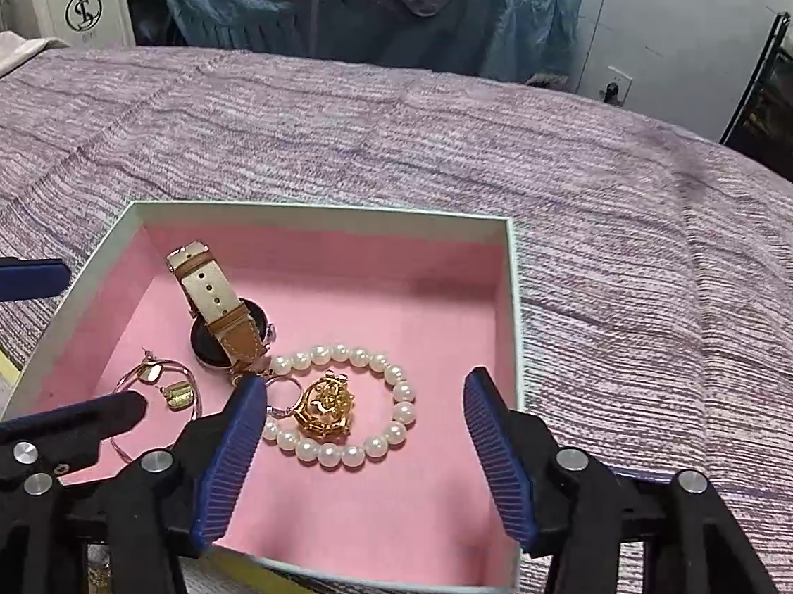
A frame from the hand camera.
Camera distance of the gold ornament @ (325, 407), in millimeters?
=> roughly 172 millimeters
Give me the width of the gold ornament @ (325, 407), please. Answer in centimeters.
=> roughly 2.3 centimeters
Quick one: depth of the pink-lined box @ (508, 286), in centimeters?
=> roughly 16.5 centimeters
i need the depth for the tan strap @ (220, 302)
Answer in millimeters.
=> roughly 160 millimeters
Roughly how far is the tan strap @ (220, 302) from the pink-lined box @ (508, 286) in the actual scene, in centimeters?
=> roughly 11.3 centimeters
